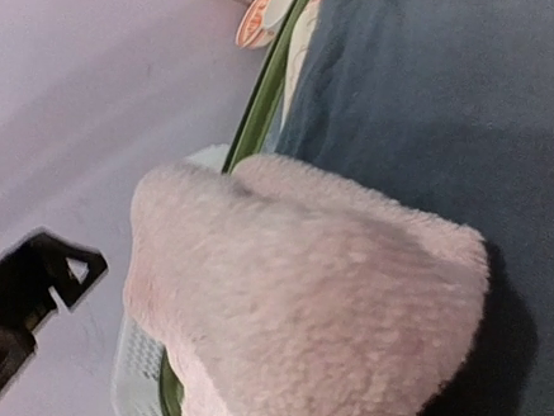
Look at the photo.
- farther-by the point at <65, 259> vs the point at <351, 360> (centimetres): 23
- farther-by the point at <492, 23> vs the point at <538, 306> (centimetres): 3
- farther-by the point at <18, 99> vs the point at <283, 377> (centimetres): 53
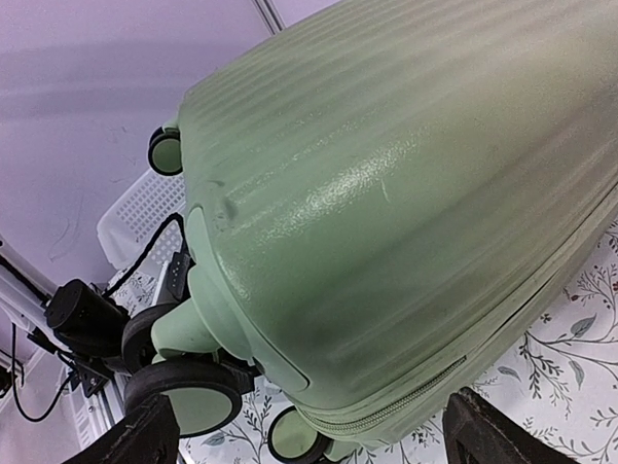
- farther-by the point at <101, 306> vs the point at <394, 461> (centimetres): 4
